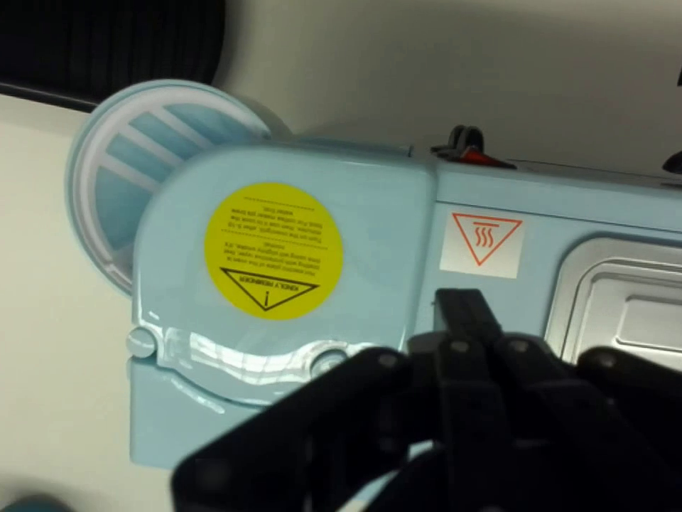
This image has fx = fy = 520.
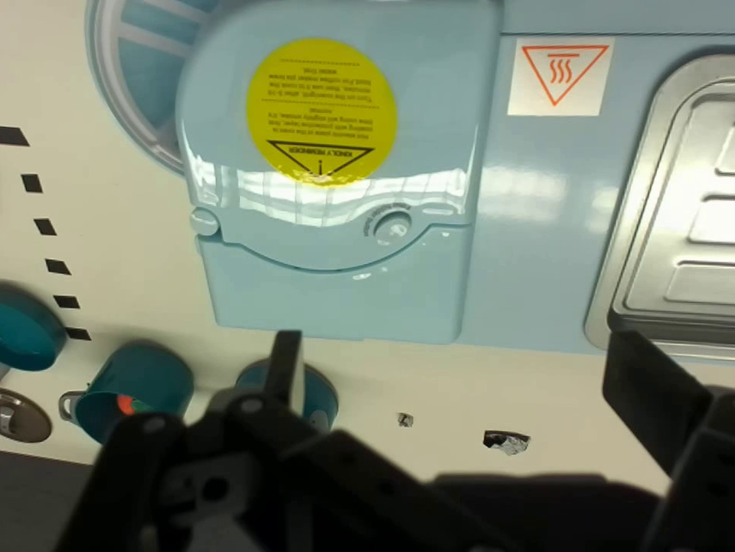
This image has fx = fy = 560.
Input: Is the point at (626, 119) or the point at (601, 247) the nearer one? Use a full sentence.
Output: Of the point at (626, 119) and the point at (601, 247), nearest the camera position is the point at (626, 119).
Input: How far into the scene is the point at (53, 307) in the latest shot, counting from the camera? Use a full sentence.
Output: As far as I can tell, the point at (53, 307) in the latest shot is 0.623 m from the camera.
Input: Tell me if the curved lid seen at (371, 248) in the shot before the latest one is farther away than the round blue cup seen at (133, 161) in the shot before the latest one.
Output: No.
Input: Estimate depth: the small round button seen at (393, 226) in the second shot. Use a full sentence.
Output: From the lens, the small round button seen at (393, 226) in the second shot is about 0.263 m away.
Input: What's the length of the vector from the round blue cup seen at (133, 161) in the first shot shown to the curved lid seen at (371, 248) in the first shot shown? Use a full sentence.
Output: The round blue cup seen at (133, 161) in the first shot shown and the curved lid seen at (371, 248) in the first shot shown sit about 0.135 m from each other.
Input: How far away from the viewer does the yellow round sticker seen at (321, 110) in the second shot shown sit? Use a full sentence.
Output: The camera sees the yellow round sticker seen at (321, 110) in the second shot shown at a depth of 0.235 m.
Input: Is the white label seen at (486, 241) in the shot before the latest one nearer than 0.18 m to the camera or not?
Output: No.
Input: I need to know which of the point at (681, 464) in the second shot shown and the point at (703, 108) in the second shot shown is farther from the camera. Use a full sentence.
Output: Of the point at (681, 464) in the second shot shown and the point at (703, 108) in the second shot shown, the more distant from the viewpoint is the point at (703, 108) in the second shot shown.
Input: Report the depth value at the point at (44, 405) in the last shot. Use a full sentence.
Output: As far as I can tell, the point at (44, 405) in the last shot is 0.740 m from the camera.
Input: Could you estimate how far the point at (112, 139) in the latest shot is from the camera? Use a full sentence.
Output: The distance between the lens and the point at (112, 139) in the latest shot is 0.484 m.
